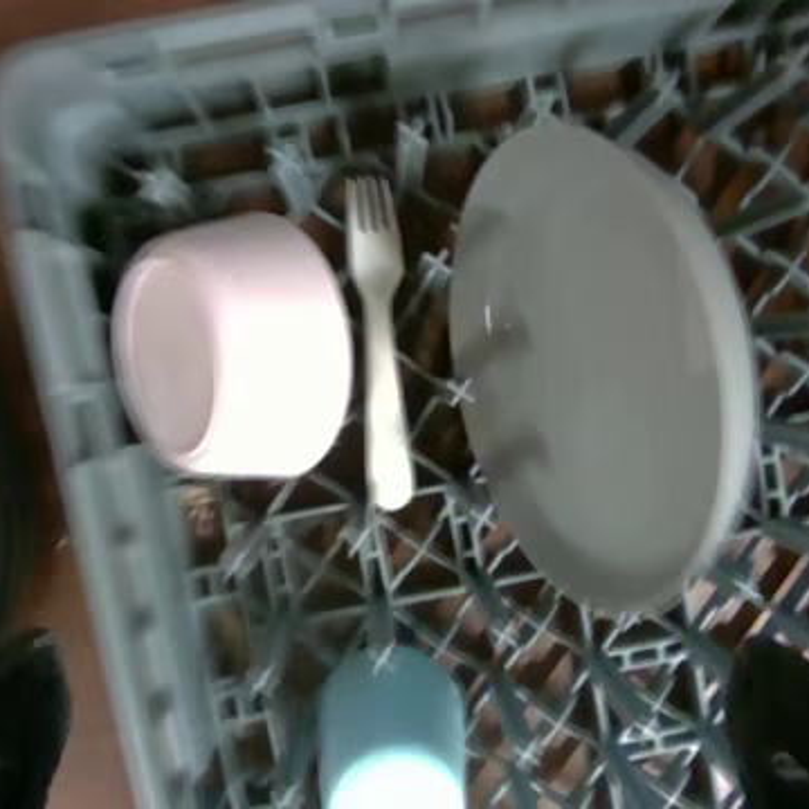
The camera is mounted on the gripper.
[request] Does the extended centerline of the gripper come within 3 cm of the fork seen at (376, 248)? Answer yes or no.
[reply] yes
